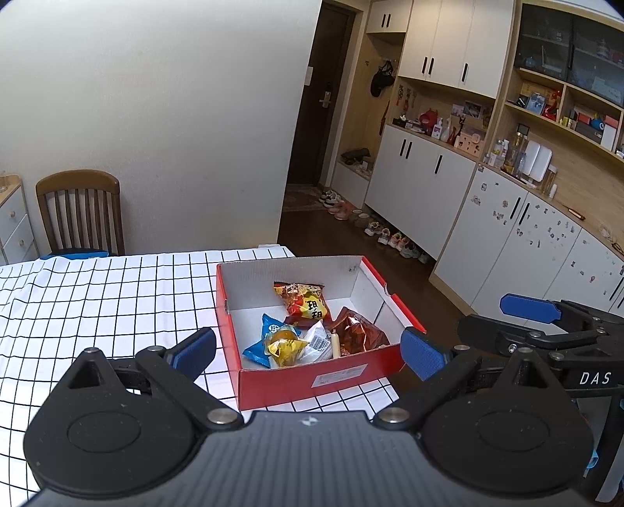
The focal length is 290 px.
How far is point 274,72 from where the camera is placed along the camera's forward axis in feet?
3.493

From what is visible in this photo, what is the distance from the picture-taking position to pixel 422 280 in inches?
84.82

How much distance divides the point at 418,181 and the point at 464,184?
1.435ft

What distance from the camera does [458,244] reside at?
1.861m

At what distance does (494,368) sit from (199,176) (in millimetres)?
1308

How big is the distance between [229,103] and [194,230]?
0.620 m

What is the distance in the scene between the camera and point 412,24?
177.7cm

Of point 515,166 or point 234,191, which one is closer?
point 234,191

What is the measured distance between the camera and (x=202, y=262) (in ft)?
2.062

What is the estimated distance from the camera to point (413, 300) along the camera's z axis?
6.349 ft

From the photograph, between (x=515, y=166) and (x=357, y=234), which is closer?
(x=515, y=166)

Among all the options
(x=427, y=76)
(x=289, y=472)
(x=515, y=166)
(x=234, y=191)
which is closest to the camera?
(x=289, y=472)

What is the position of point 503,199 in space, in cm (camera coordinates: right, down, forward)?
(121.6, -38.2, 150.3)

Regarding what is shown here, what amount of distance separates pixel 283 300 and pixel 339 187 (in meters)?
2.777

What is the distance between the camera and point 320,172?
10.804ft

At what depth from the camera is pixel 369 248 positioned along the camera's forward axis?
7.969ft

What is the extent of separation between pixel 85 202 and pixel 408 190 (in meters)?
2.191

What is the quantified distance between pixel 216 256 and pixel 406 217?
6.447 feet

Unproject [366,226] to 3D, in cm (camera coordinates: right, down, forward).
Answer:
(52.4, -31.5, 264.8)

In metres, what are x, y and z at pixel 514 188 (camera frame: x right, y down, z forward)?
(1.260, -0.439, 1.424)

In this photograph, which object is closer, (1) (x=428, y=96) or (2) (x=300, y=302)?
(2) (x=300, y=302)

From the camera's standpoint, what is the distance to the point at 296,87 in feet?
3.759

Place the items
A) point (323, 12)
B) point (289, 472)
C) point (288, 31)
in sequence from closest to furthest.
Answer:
point (289, 472) → point (288, 31) → point (323, 12)
